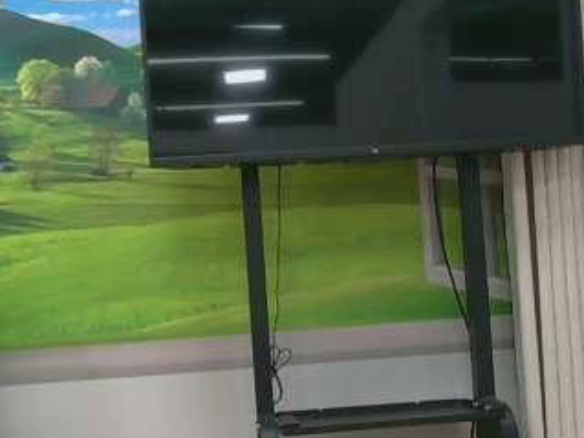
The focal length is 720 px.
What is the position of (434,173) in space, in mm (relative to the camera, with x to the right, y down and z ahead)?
(348, -107, 1811)

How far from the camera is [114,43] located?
1.796 m

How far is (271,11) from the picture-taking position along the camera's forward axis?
1575 mm

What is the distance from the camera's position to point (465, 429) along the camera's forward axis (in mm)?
1749

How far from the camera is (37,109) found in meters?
1.762

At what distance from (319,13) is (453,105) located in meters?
0.345

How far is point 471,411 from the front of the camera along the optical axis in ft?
5.016

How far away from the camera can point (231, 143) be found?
1.533m

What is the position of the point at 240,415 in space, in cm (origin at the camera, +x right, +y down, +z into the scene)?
(-12.6, 48.2, 171.4)

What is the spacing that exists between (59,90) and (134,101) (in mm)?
189

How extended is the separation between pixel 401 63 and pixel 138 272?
0.774 meters

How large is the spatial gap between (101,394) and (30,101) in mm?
738

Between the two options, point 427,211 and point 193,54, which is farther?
point 427,211

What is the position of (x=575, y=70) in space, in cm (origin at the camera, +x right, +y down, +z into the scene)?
(61.1, -31.5, 162.8)

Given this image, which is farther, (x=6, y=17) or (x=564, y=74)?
(x=6, y=17)

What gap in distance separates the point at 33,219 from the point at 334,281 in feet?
2.458

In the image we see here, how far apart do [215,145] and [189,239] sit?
0.314 meters

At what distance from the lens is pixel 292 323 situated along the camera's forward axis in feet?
5.734

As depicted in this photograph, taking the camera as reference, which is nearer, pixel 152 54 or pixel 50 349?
pixel 152 54

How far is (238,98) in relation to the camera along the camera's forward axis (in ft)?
5.069

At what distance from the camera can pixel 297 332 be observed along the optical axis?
174.6cm
